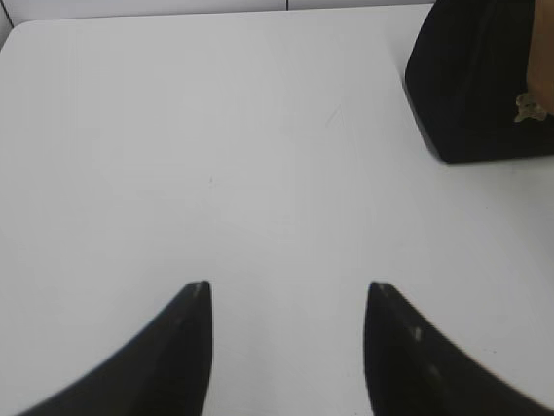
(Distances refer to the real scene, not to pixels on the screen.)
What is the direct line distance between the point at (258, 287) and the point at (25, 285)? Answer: About 17.2 cm apart.
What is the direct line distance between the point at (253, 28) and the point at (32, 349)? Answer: About 45.5 cm apart.
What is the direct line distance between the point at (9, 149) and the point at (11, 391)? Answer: About 24.2 cm apart.
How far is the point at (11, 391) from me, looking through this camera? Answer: The depth is 31.0 cm.
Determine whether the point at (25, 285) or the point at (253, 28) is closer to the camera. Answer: The point at (25, 285) is closest.
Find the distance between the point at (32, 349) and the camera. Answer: About 32.8 cm.
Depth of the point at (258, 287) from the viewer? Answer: 36.1 cm.
